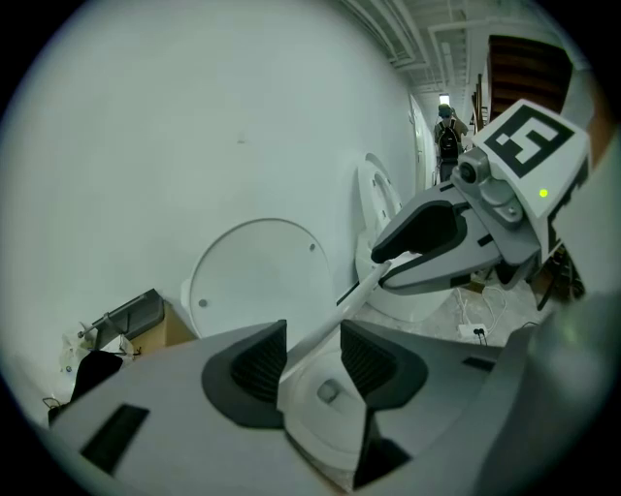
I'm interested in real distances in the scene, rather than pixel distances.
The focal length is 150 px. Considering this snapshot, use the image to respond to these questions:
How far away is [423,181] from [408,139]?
1.476m

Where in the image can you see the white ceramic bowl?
(319, 419)

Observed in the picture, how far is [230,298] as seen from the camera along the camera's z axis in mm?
257

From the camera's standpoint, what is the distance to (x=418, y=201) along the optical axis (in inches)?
5.27

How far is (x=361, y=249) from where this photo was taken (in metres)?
0.897

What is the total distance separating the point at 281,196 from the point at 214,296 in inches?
16.74

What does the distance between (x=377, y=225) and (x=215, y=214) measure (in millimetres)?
717

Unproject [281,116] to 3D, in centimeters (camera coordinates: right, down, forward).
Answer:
(-10.7, -50.4, 44.7)

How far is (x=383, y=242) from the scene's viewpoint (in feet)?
0.478

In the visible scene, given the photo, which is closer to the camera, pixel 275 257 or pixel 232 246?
pixel 232 246

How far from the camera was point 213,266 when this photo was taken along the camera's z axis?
232 mm

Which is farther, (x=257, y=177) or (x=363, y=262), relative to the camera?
(x=363, y=262)

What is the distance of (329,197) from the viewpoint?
2.346ft

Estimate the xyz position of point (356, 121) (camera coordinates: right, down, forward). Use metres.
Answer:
(0.297, -0.801, 0.736)

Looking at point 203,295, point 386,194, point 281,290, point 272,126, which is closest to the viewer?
point 203,295

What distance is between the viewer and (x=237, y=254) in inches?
10.18

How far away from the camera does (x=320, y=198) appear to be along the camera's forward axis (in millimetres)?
678

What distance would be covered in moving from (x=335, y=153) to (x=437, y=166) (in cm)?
587.8
